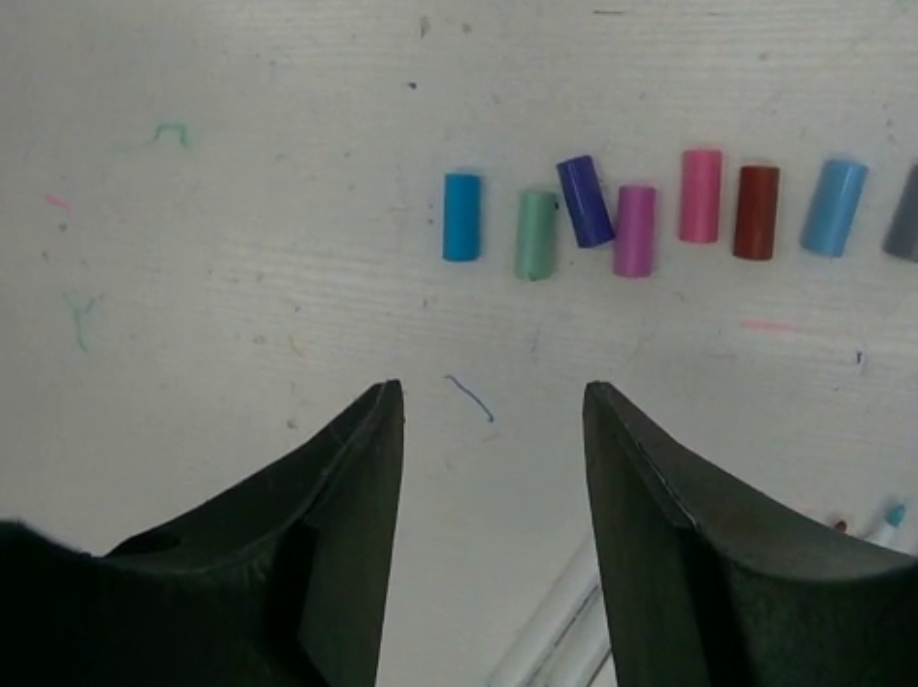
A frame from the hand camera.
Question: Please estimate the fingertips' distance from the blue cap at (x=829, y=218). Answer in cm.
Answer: 14.4

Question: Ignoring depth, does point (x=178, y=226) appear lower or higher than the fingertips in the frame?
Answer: higher

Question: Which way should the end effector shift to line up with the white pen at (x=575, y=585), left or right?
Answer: right

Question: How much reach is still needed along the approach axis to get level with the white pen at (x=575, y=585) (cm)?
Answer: 1.1

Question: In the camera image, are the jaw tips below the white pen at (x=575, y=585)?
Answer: no

